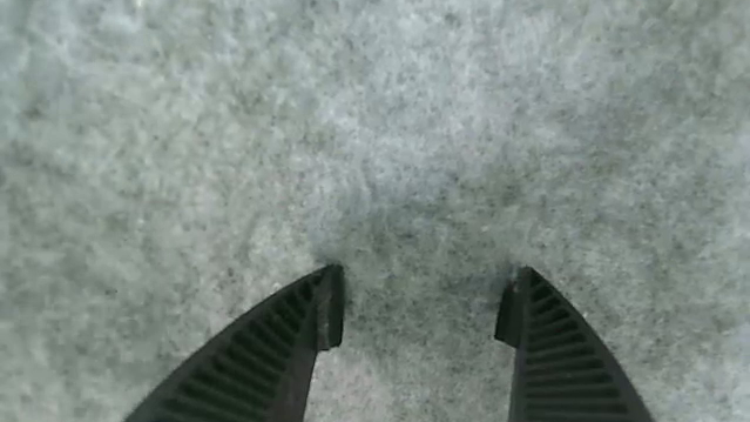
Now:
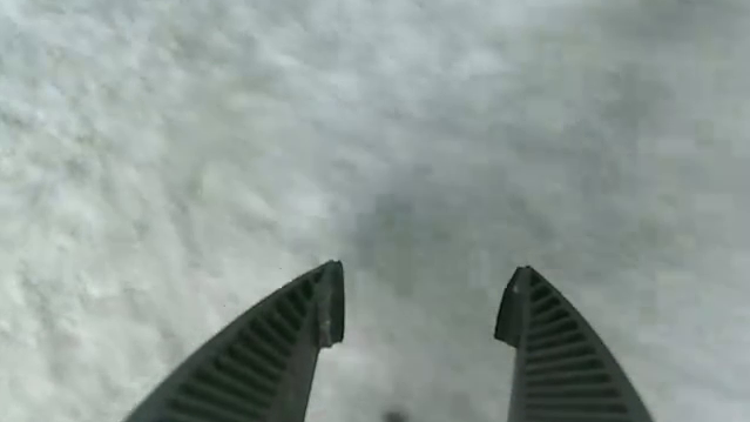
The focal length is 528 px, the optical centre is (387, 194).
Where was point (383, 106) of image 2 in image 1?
[451, 174]
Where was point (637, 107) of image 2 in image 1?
[718, 189]
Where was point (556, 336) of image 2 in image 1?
on the gripper
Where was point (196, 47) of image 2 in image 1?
[259, 103]
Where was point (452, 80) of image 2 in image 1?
[527, 151]
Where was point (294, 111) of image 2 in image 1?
[356, 174]
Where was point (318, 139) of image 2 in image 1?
[379, 205]
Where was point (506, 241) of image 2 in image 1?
hidden
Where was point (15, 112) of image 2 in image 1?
[54, 161]
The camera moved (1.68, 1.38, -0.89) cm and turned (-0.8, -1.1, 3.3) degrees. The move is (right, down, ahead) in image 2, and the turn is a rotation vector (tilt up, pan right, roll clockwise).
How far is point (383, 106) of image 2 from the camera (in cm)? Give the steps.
Same point in image 1: (451, 174)
Lens distortion: small
With the camera's turn undone = (451, 174) rotated by (0.8, 1.1, -3.3) degrees = (460, 163)
Disparity in x = 460 - 383 = 77 px
Pixels from centre = 460 - 387 = 73 px
Depth = (focal length · move right - pixels from centre · move ahead) / disparity = (528 · 1.68 - 73 · (-0.89)) / 77 = (887.04 - (-64.97)) / 77 = 952.01 / 77 = 12.4 cm
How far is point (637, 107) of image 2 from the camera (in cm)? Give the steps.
Same point in image 1: (718, 189)
Lens distortion: small
With the camera's turn undone = (718, 189) rotated by (0.8, 1.1, -3.3) degrees = (731, 162)
Disparity in x = 731 - 637 = 94 px
Pixels from centre = 731 - 387 = 344 px
Depth = (focal length · move right - pixels from centre · move ahead) / disparity = (528 · 1.68 - 344 · (-0.89)) / 94 = (887.04 - (-306.16)) / 94 = 1193.2 / 94 = 12.7 cm
